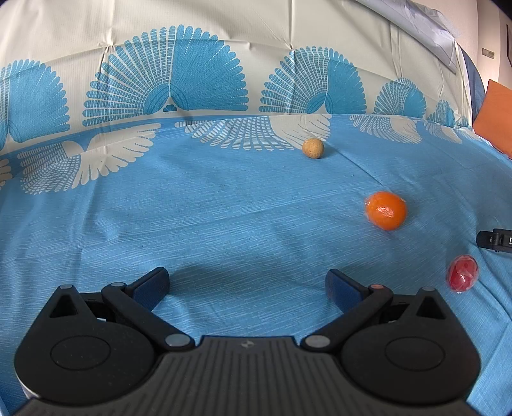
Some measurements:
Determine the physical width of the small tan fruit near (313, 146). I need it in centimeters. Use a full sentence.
The small tan fruit near (313, 146) measures 2.8cm across.
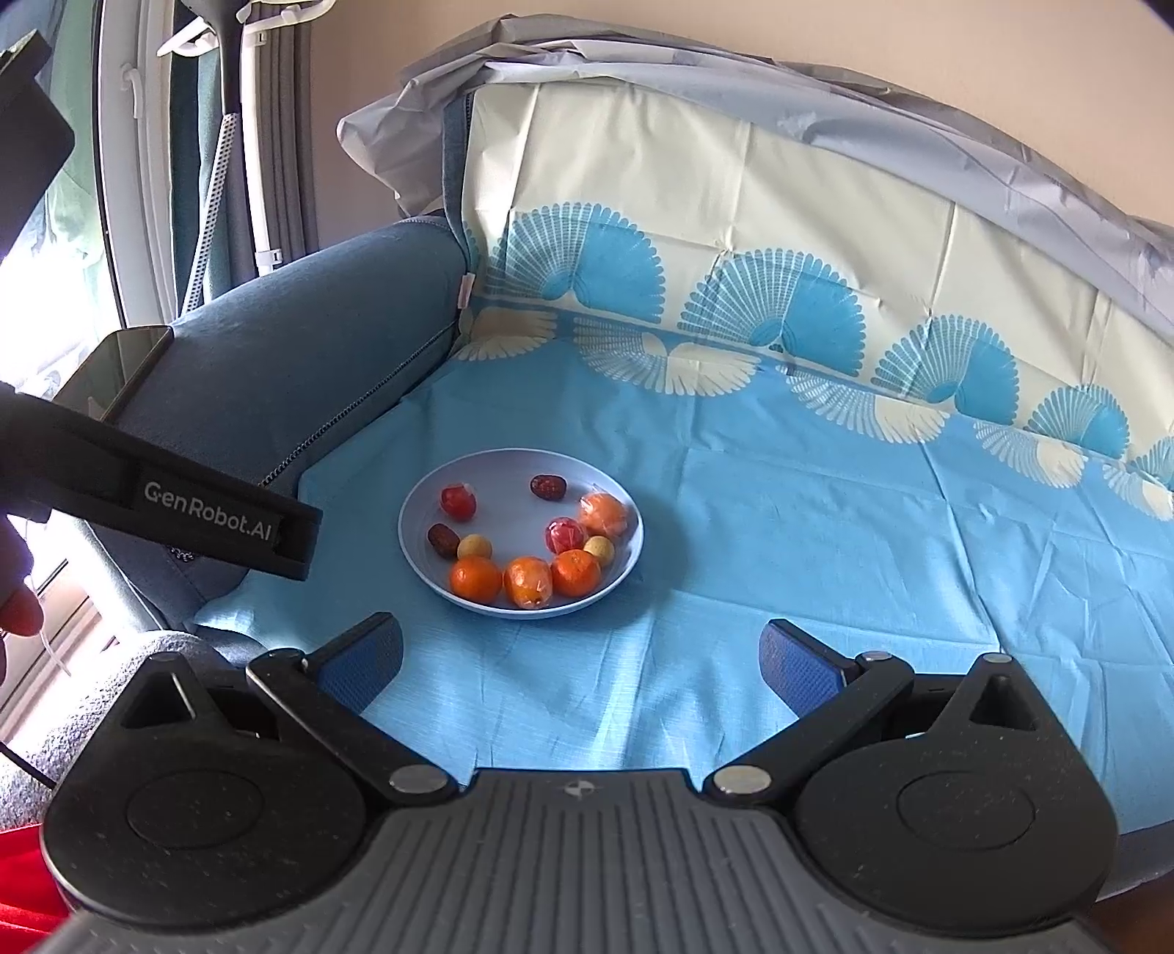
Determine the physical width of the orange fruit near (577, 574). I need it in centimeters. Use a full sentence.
The orange fruit near (577, 574) measures 3.7cm across.
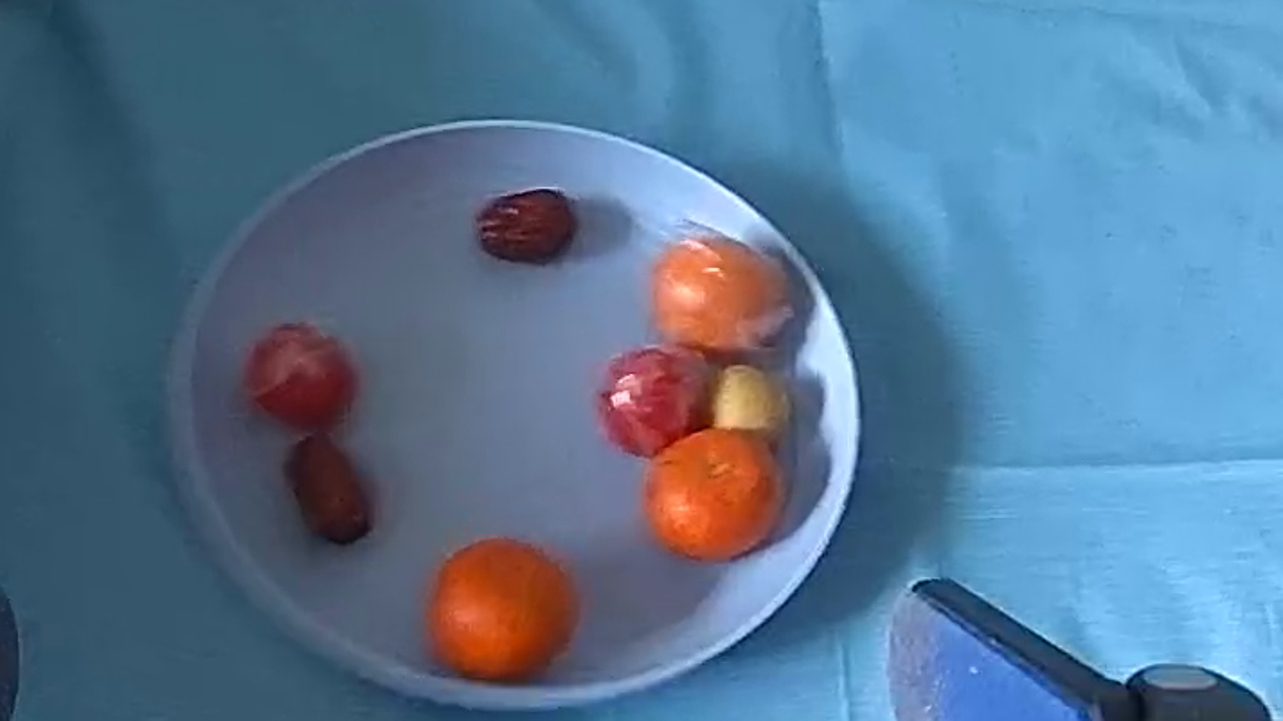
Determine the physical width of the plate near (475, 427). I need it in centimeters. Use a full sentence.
The plate near (475, 427) measures 19.8cm across.
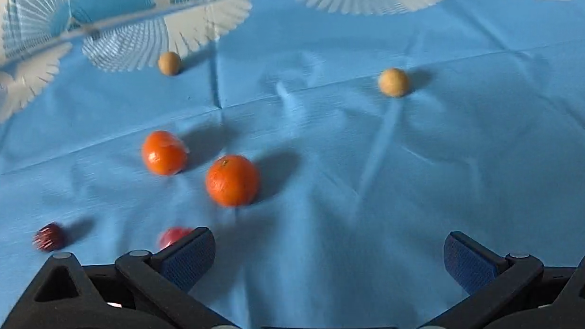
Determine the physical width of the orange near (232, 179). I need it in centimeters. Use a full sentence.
The orange near (232, 179) measures 3.8cm across.
